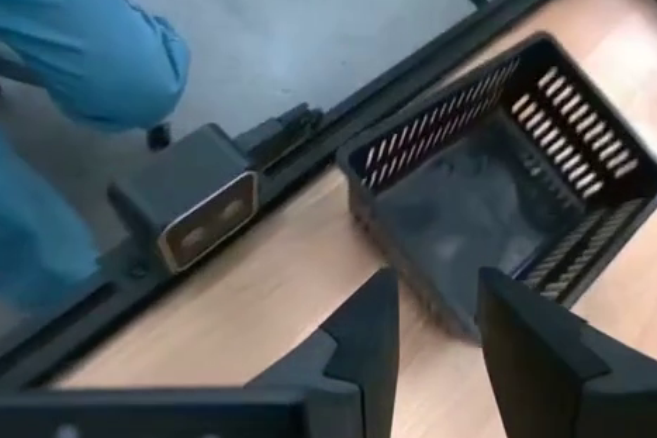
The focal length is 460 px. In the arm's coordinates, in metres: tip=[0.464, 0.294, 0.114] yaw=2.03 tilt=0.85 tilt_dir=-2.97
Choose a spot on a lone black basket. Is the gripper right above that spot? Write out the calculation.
Lone black basket: pixel (504, 196)
Where the gripper would land: (342, 362)
Gap right in the image: about 0.090 m
Gap up in the image: about 0.098 m
Image right, in the arm's axes = (cos(yaw), sin(yaw)) = (cos(2.03), sin(2.03)) = (-0.443, 0.896)
Image up, in the arm's axes = (-sin(yaw), cos(yaw)) = (-0.896, -0.443)
Move = gap right * image right + gap up * image up = 0.090 * (-0.443, 0.896) + 0.098 * (-0.896, -0.443) = (-0.128, 0.037) m
Target = tip + move = (0.464, 0.294) + (-0.128, 0.037) = (0.336, 0.331) m
Distance to move = sqrt((-0.128)^2 + 0.037^2) = 0.133 m
Lined up (within 0.02 m)? 0.133 >= 0.02, so no
